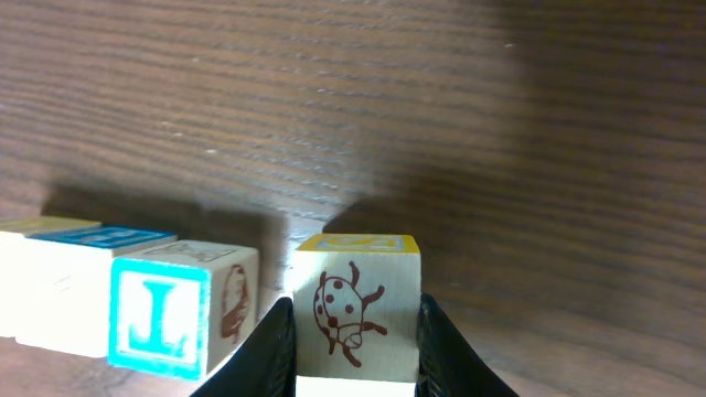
[request] What distance separates pixel x=365, y=372 from the camera? [mm] No need to be exact. Say it as you would aloud.
[reply] Eighty-four millimetres.
[request] Now determine: pixel x=21, y=116 or pixel x=511, y=193, which is farther from the camera?
[reply] Pixel x=21, y=116.
[request] Estimate the camera's range to pixel x=415, y=285. [mm] No need to be exact. Say it as you would aloud.
[reply] Eighty-four millimetres.
[request] What depth does the camera see pixel x=592, y=356 at? [mm] No need to be exact. Say it as you would aloud.
[reply] One hundred two millimetres.
[request] What depth would a depth sensor at the camera report for pixel x=316, y=248? [mm] No need to be exact. Say it as you would aloud.
[reply] Eighty-nine millimetres.
[request] Checking: how far is pixel x=204, y=318 from my camera right now? [mm] No need to be exact. Say it as you would aloud.
[reply] Ninety-one millimetres.
[request] In three-dimensional space, how far apart are pixel x=511, y=193 and pixel x=21, y=116? [mm] No need to be exact. Say it as you would aloud.
[reply] One hundred seventy-seven millimetres.
